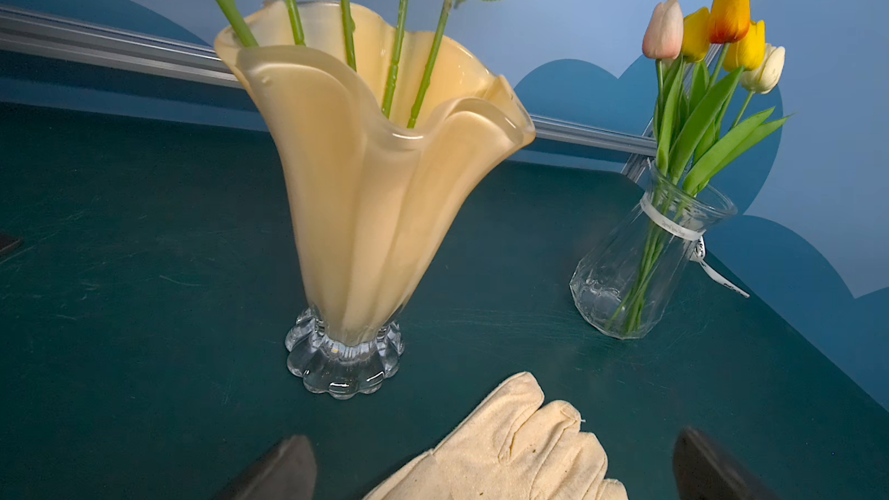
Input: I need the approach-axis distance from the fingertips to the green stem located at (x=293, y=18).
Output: About 5.4 in along the axis.
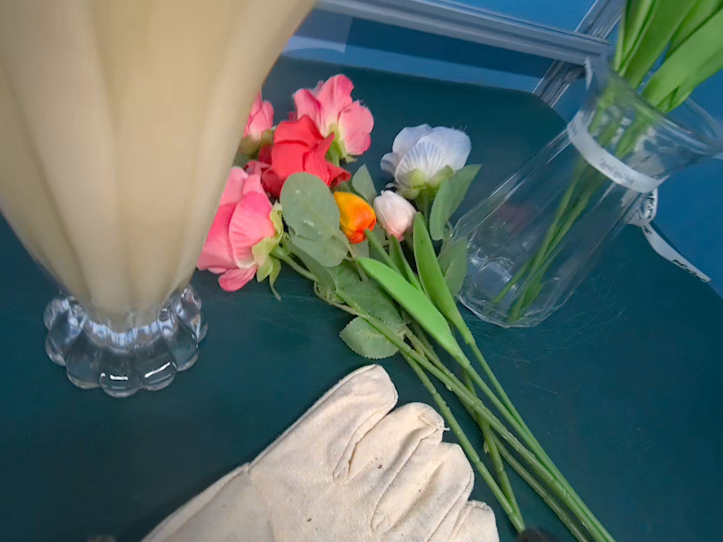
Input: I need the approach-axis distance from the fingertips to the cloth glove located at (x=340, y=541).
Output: About 3.2 in along the axis.
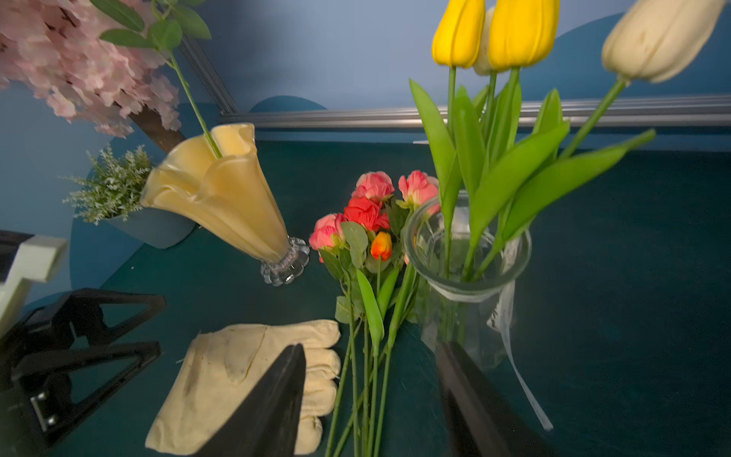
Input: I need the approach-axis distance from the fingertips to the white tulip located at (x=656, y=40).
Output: About 3.0 in along the axis.
